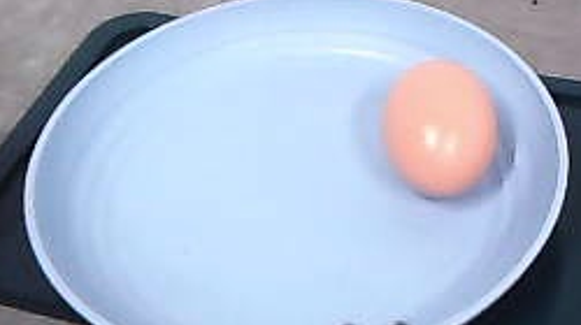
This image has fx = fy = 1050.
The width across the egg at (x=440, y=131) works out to 0.043 meters.
